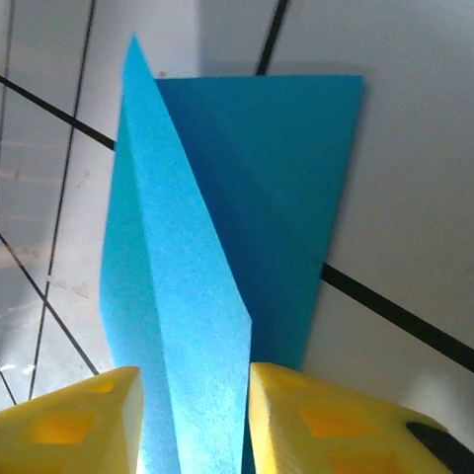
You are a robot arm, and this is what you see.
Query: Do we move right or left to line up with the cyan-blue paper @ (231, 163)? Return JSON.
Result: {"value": "right"}
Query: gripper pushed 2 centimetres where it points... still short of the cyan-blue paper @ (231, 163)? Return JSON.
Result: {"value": true}
